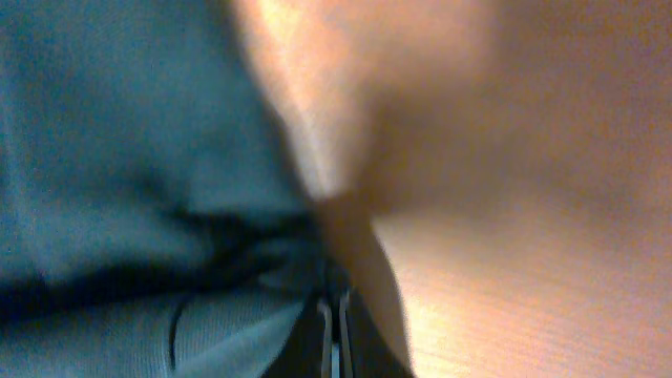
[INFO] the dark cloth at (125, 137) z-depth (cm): 11.9
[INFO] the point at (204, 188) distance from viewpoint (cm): 11.9
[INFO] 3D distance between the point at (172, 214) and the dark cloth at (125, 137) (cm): 3.2
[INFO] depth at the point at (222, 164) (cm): 11.7
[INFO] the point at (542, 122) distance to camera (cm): 11.3
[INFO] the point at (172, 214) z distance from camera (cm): 12.3
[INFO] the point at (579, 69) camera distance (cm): 10.9
